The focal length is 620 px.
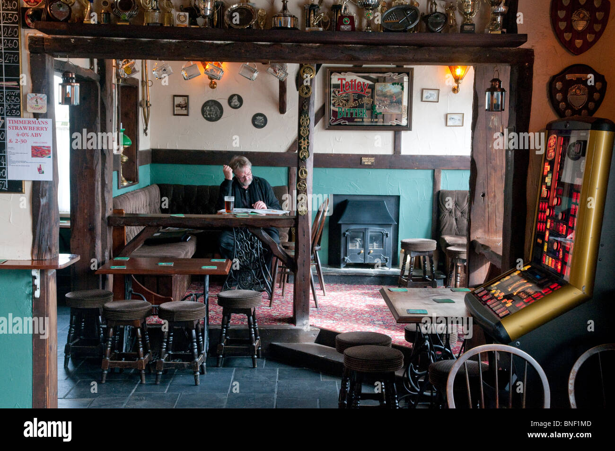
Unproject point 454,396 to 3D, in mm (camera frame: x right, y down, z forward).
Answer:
(884, 1027, 3691)

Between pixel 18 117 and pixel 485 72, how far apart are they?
369cm

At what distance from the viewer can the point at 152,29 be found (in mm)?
3906

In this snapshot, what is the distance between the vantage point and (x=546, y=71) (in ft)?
13.3

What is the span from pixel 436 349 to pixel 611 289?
61.1 inches

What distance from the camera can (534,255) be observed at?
3.79m

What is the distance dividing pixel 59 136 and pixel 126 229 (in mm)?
1632

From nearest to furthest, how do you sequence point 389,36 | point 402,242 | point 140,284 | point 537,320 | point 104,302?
point 537,320, point 389,36, point 104,302, point 140,284, point 402,242

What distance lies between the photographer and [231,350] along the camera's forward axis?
216 inches

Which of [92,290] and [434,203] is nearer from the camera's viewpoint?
[92,290]

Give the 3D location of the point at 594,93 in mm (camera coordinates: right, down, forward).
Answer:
(1855, -853, 3979)

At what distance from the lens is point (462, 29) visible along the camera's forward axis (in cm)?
396

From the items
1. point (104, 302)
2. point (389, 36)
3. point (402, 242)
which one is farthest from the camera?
point (402, 242)

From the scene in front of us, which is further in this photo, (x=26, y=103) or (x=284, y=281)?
(x=284, y=281)

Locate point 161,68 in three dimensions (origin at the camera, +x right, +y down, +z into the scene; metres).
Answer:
(-1.48, -1.59, 6.22)

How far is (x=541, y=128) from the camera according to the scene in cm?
413

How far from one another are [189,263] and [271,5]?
7.84ft

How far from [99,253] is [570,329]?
13.4 feet

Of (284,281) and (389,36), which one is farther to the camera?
(284,281)

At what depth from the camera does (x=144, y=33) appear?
391cm

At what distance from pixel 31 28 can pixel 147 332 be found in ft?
9.21

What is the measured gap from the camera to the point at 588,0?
12.9 ft

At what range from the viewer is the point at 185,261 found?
554 centimetres
